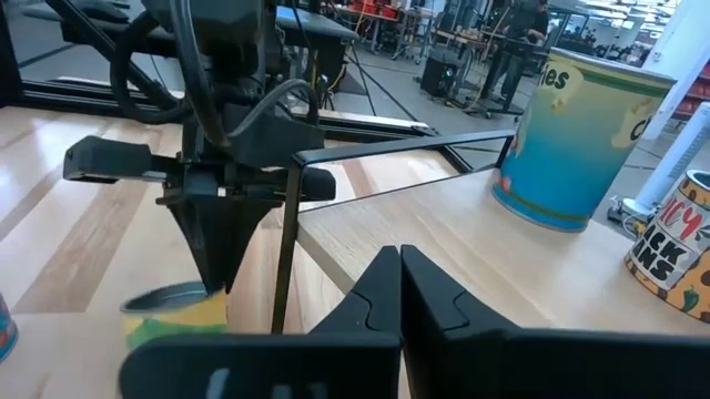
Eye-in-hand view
What is the depth value of pixel 397,279? Measure in inches. Just the number.
Answer:
3.2
What is the depth value of pixel 554,186? Measure in inches. Just the number.
Answer:
8.4
What is the depth value of pixel 171,126? Measure in inches. Just the number.
Answer:
22.9
What is the depth value of pixel 549,214? Measure in inches. Just the number.
Answer:
8.7
